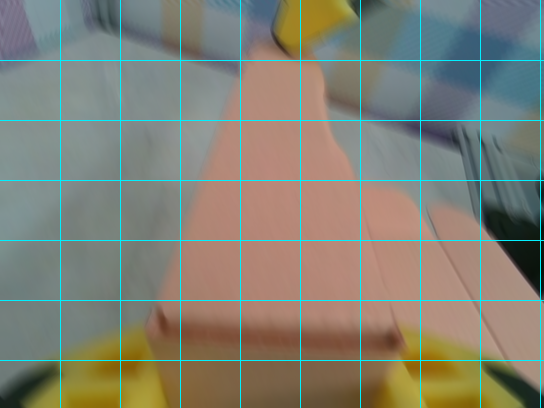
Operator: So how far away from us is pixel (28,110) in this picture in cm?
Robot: around 42.7 centimeters
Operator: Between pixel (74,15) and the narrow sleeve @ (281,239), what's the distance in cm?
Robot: around 74.4 centimeters
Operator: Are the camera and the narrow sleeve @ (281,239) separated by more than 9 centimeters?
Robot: no
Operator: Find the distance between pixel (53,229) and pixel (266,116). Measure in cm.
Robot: around 29.8 centimeters
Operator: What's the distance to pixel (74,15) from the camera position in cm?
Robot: around 61.1 centimeters
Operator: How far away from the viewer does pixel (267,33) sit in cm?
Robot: around 62.0 centimeters
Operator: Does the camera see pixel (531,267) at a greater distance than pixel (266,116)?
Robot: yes
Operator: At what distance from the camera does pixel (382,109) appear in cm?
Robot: around 64.8 centimeters
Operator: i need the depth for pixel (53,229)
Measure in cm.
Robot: around 31.8 centimeters
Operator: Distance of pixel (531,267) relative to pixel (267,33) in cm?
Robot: around 55.1 centimeters
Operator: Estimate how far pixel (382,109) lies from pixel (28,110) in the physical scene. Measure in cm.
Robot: around 58.2 centimeters
